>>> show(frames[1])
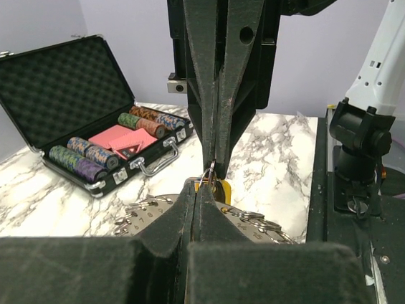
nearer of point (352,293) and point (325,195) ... Point (352,293).
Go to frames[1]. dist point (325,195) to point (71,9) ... 850 mm.
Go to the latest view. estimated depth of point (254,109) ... 207 mm.
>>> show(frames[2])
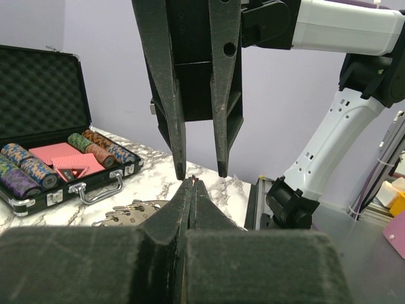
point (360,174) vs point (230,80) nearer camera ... Point (230,80).
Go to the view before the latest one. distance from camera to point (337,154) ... 577 mm.
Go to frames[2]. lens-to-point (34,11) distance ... 676 mm.
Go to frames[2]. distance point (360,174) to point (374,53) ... 474 mm.
